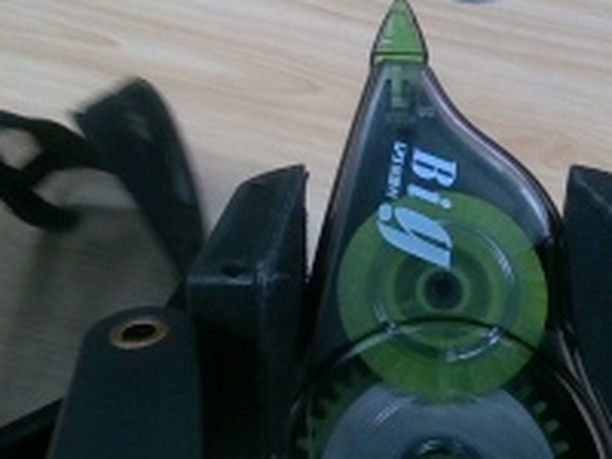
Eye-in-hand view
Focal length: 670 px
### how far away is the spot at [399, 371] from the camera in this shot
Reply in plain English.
Depth: 7.9 cm.

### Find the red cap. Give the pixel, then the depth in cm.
I can't tell, because I don't see any red cap.

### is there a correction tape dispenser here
yes

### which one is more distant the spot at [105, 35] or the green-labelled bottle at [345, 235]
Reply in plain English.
I can't tell, because I don't see any green-labelled bottle.

